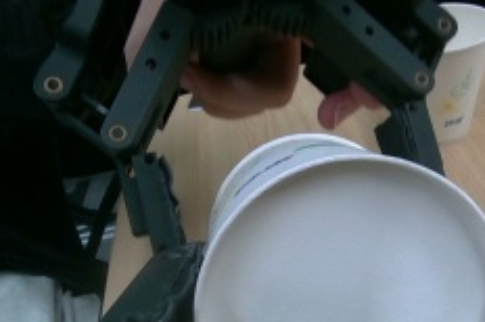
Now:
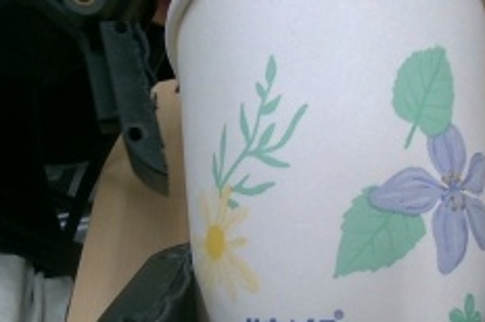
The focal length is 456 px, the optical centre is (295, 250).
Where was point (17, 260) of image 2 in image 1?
[46, 281]
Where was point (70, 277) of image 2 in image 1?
[96, 294]
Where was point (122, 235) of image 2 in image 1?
[146, 252]
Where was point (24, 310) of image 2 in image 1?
out of view
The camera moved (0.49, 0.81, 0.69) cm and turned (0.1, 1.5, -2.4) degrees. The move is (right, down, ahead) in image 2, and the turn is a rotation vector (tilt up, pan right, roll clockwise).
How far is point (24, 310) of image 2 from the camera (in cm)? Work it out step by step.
Same point in image 1: out of view, so can't triangulate
Depth ≈ 29.1 cm
